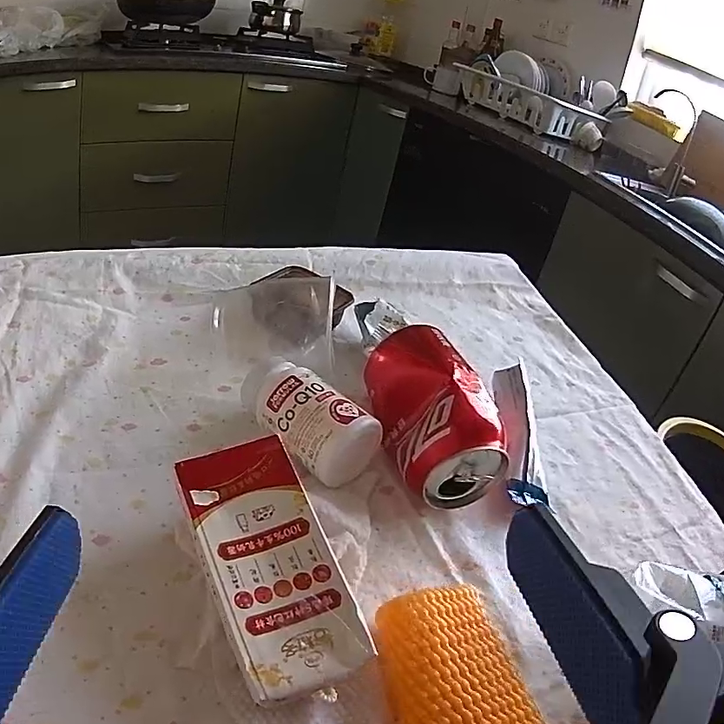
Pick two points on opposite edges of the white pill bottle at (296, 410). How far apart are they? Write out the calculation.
True size ≈ 9.2 cm
Endpoints: (248, 373), (367, 465)
Size in the image = √((367 − 248)² + (465 − 373)²) = 150 px
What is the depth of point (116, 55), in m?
1.255
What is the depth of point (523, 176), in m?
1.063
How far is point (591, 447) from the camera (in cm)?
37.7
